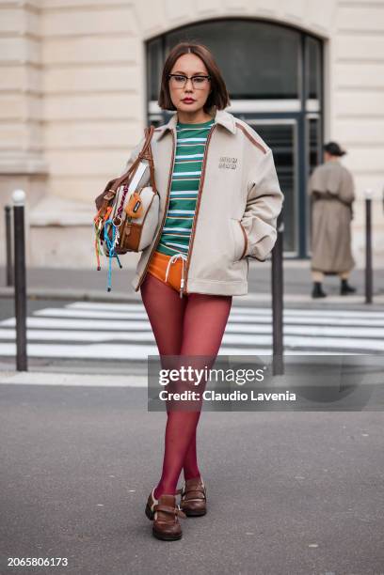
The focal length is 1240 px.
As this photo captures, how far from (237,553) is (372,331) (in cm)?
698

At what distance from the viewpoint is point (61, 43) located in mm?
18859

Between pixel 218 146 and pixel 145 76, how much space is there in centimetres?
1451

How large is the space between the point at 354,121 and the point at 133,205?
14.4 metres

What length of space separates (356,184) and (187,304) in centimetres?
1401

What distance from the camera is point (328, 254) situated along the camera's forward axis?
1402cm

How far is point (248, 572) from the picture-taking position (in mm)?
4117

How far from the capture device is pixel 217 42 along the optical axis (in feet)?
62.0

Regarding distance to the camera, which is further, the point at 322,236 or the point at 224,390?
the point at 322,236

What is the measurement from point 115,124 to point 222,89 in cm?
1429

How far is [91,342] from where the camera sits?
10.4 meters

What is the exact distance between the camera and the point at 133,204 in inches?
179

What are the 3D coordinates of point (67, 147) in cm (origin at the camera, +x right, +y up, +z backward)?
(-191, 215, -1903)

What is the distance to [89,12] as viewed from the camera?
18656 mm

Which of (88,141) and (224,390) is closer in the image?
(224,390)

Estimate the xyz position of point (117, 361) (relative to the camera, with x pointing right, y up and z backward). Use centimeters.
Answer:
(-56, -55, -928)

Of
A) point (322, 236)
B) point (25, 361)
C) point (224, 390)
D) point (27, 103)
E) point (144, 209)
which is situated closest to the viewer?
point (144, 209)

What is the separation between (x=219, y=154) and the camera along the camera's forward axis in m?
4.62

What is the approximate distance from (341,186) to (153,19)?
5846 millimetres

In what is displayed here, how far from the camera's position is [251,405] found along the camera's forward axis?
6.81 metres

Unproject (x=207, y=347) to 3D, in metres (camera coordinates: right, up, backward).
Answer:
(0.06, -0.22, -4.64)

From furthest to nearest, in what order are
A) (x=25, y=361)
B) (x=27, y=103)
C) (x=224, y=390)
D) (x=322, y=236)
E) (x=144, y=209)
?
(x=27, y=103), (x=322, y=236), (x=25, y=361), (x=224, y=390), (x=144, y=209)

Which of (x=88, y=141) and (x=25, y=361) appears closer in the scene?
(x=25, y=361)
